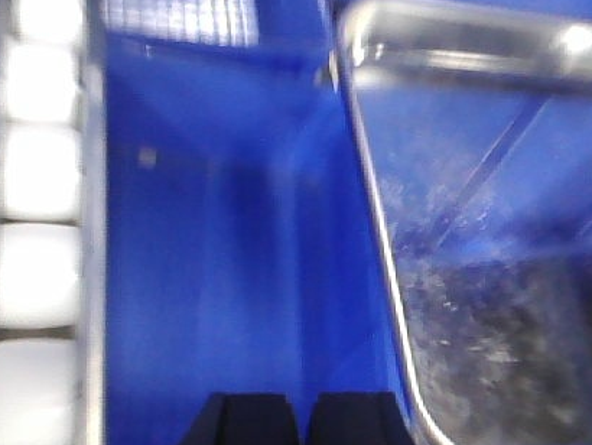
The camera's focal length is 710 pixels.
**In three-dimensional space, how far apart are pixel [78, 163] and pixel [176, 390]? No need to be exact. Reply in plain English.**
59 cm

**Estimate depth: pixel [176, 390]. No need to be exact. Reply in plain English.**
It's 79 cm away.

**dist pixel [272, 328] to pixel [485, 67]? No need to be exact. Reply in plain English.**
57 cm

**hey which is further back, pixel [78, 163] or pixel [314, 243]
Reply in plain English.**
Pixel [314, 243] is more distant.

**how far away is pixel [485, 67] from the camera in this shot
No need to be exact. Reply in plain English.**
Somewhere near 33 cm.

